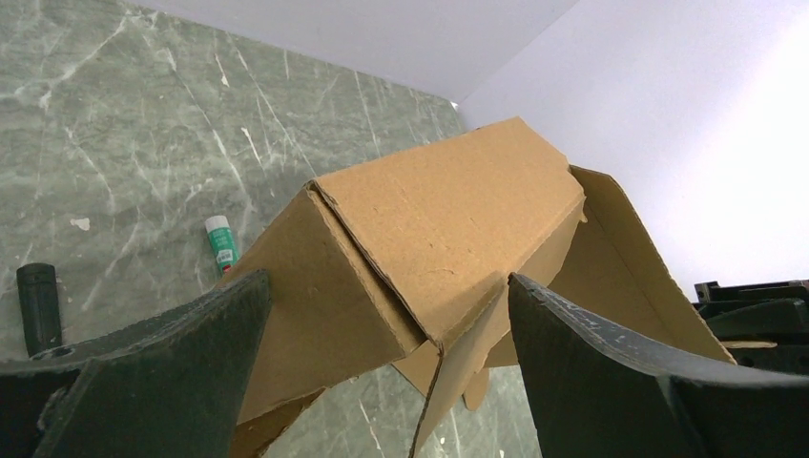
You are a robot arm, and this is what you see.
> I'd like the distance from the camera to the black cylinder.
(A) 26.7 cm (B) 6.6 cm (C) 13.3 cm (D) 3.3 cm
A
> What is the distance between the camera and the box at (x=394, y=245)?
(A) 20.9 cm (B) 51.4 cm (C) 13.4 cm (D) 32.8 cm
C
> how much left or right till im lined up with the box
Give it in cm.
right 0.3 cm
